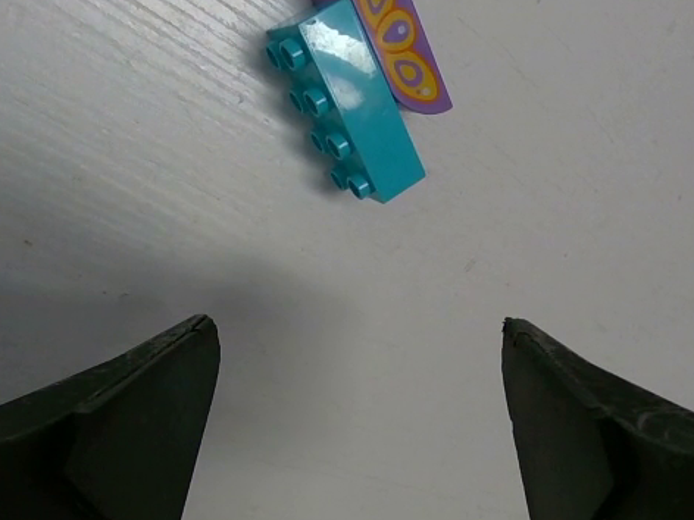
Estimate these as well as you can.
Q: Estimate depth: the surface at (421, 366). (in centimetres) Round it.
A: Depth: 26 cm.
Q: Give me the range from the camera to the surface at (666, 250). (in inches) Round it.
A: It's 12 in away.
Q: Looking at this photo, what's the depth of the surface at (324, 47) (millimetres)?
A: 174 mm or so.
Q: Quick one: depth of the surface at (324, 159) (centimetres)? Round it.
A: It's roughly 22 cm from the lens.
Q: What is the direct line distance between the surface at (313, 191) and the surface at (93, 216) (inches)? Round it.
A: Just about 3 in.
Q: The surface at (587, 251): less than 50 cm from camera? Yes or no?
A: yes
